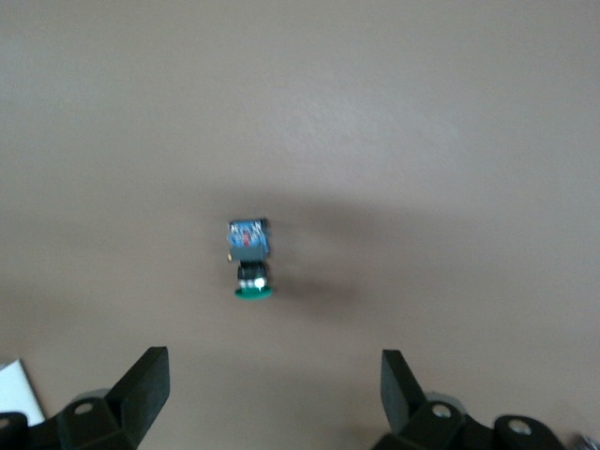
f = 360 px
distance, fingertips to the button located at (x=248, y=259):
7.6in
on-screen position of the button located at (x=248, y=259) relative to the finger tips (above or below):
above
